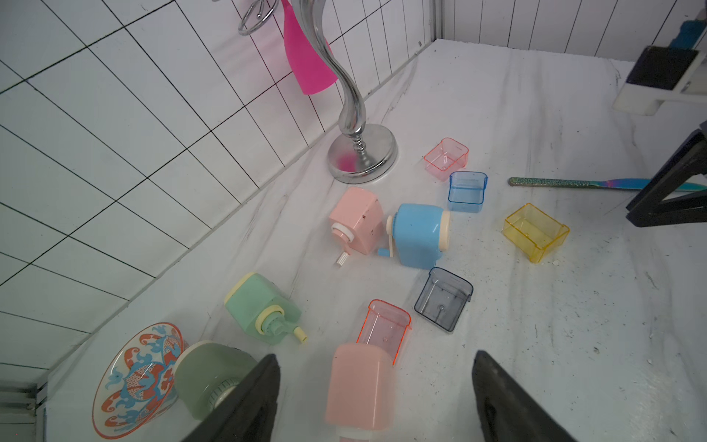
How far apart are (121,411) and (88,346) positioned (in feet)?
0.655

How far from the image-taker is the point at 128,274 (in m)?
0.458

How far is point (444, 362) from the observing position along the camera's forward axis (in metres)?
0.285

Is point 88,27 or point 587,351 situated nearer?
point 587,351

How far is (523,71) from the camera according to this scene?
1.777 ft

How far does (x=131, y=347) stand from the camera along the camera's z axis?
342mm

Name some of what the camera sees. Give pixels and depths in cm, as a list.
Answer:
- pink pencil sharpener [359,383]: 22.5 cm
- pink tray [384,329]: 32.0 cm
- desk [574,306]: 28.5 cm

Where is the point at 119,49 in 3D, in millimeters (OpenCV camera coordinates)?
(-339, -222, 341)

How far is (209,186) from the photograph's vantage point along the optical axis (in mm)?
492

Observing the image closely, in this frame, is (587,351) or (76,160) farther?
(76,160)

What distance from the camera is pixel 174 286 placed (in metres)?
0.445

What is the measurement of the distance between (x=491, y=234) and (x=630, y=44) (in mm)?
515

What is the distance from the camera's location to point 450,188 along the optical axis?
0.408 meters

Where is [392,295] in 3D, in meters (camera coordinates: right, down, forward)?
(0.036, 0.095, 0.341)

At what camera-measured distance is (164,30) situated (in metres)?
0.363

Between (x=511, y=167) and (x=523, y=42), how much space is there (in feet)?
1.391

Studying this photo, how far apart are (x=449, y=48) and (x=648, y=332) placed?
688mm

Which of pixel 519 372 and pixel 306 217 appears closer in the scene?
pixel 519 372
